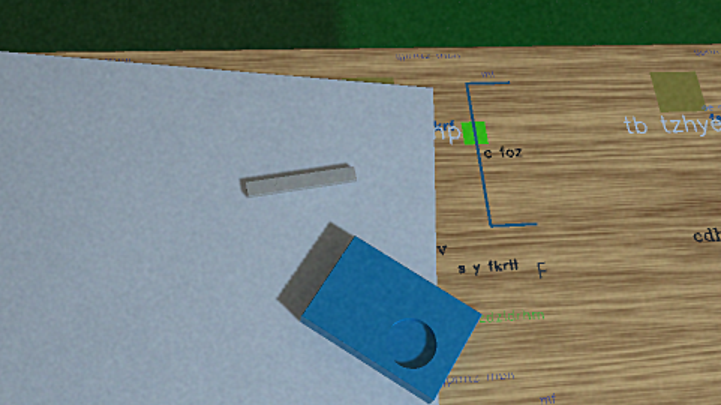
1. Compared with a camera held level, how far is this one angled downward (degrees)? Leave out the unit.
66
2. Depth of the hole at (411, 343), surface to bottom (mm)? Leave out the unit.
5
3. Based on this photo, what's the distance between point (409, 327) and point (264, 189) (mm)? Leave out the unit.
119
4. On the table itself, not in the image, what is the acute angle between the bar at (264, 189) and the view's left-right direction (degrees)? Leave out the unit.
13
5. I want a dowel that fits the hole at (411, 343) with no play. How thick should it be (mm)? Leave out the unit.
29
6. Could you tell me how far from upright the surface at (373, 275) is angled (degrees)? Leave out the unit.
90
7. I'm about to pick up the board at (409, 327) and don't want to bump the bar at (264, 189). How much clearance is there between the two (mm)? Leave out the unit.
39
